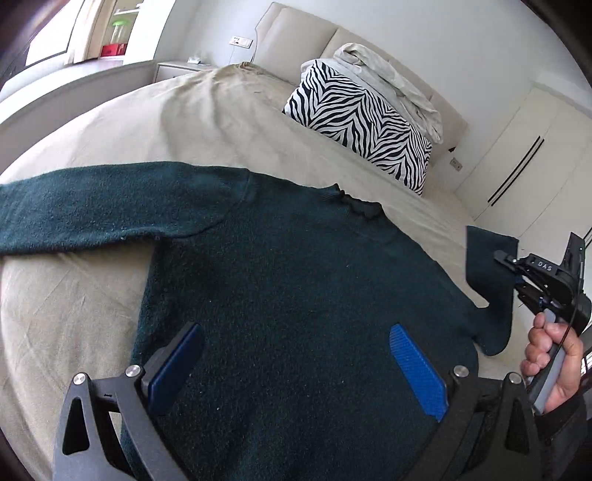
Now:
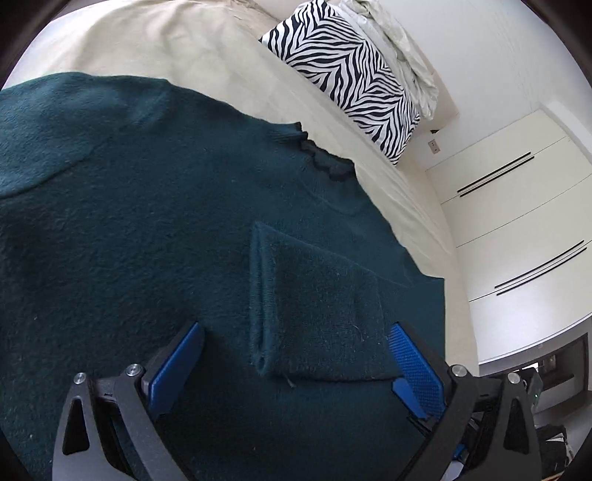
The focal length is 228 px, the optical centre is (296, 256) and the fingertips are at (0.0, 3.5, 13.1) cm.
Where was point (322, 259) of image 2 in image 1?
[369, 276]
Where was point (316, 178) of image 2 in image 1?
[357, 221]
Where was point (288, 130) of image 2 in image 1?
[330, 191]
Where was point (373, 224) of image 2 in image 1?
[405, 246]
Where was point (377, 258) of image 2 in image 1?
[411, 269]
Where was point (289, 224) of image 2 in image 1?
[344, 253]
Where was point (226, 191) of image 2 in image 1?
[304, 236]
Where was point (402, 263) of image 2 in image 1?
[435, 273]
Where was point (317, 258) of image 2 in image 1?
[366, 276]
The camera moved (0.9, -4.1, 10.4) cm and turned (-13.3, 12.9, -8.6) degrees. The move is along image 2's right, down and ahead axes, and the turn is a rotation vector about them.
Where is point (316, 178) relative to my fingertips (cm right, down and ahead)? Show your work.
Match in image 1: (357, 221)
Lens distortion: small
With the camera's turn undone = (357, 221) rotated by (13.3, -12.9, 8.6) degrees = (315, 172)
Shift in y = 172 - 178 = -6 px, too small to triangulate
Depth ≈ 24.3 cm
Right of the camera ≈ 2.3 cm
Down from the camera ≈ -8.8 cm
Offset = (right, down, depth) - fingertips = (2.3, -8.8, 24.3) - (0.0, 3.5, 13.1) = (2.3, -12.3, 11.2) cm
Between the fingers? no
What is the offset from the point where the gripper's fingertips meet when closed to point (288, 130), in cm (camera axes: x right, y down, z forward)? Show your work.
Match in image 1: (330, 191)
Lens distortion: too large to triangulate
Depth ≈ 22.8 cm
Right of the camera ≈ -0.9 cm
Down from the camera ≈ -14.3 cm
Offset = (right, down, depth) - fingertips = (-0.9, -14.3, 22.8) - (0.0, 3.5, 13.1) = (-0.9, -17.8, 9.7) cm
Between the fingers? no
